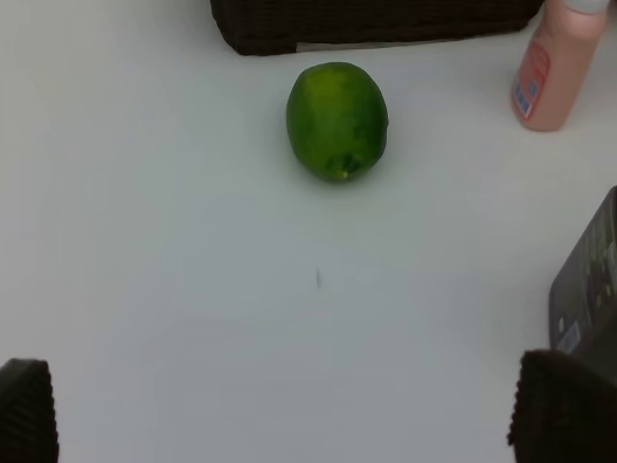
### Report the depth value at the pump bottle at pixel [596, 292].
~32cm

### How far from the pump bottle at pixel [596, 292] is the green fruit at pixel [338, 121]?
~17cm

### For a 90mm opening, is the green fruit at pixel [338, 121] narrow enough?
yes

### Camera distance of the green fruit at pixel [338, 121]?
~42cm

